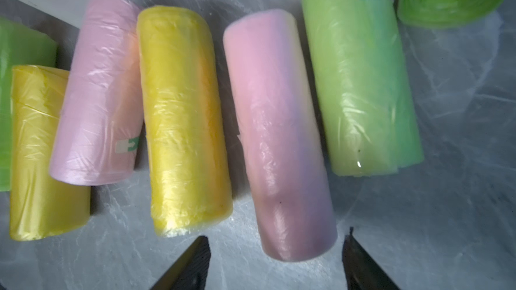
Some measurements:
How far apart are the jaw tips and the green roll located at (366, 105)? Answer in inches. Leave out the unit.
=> 3.1
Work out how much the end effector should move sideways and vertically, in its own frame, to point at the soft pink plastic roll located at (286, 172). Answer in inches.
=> right 0.2, up 1.0
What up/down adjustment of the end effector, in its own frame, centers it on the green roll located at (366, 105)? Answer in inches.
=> up 2.3
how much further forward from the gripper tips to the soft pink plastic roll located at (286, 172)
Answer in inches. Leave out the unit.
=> 0.9
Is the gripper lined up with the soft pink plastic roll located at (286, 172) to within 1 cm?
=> No.
